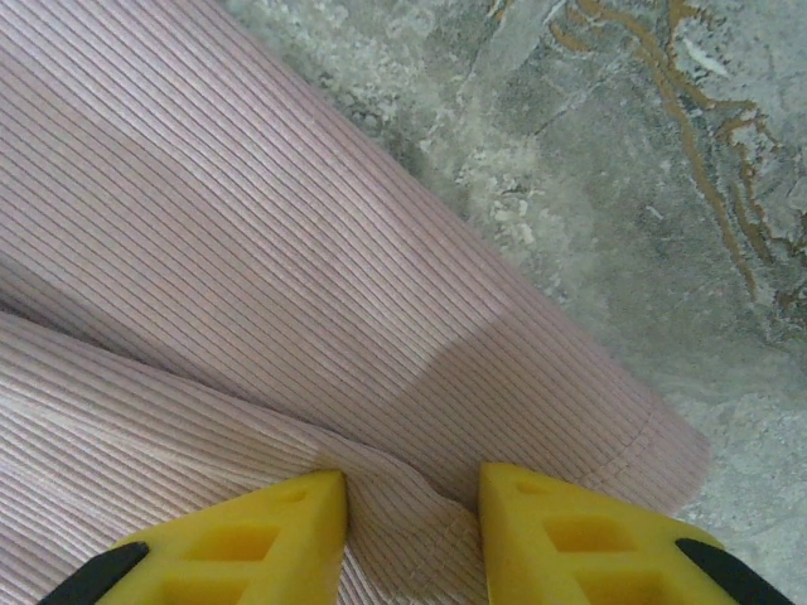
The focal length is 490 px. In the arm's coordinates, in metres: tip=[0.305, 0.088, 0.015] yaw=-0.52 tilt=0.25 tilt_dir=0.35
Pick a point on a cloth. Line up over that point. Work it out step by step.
Cloth: pixel (245, 305)
Spot straight below the gripper: (410, 489)
Gap right in the image ≈ -0.026 m
Gap up in the image ≈ 0.038 m
Image right, in the arm's axes = (cos(yaw), sin(yaw)) = (cos(-0.52), sin(-0.52)) = (0.868, -0.497)
Image up, in the arm's axes = (-sin(yaw), cos(yaw)) = (0.497, 0.868)
Move = gap right × image right + gap up × image up = -0.026 × (0.868, -0.497) + 0.038 × (0.497, 0.868) = (-0.004, 0.046) m
Goal = tip + move = (0.305, 0.088) + (-0.004, 0.046) = (0.301, 0.134) m
Distance to move = √((-0.004)² + 0.046²) = 0.046 m
Already lined up (within 0.02 m)? 0.046 ≥ 0.02, so no
